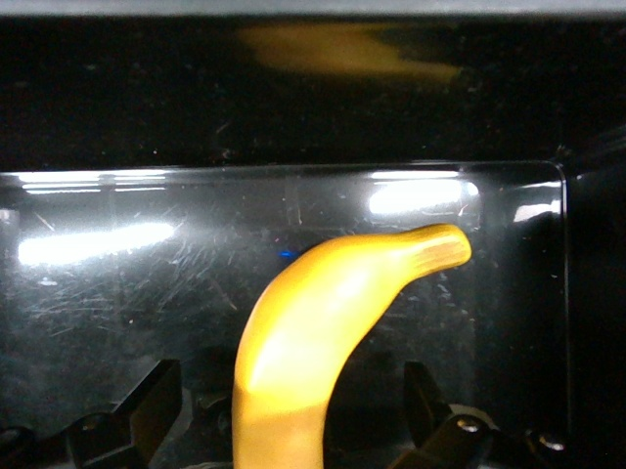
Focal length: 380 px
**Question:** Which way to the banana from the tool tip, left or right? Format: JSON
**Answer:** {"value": "right"}

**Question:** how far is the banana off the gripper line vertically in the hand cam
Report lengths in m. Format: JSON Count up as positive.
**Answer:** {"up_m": 0.043}

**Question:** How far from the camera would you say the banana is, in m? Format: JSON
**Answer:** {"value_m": 0.125}

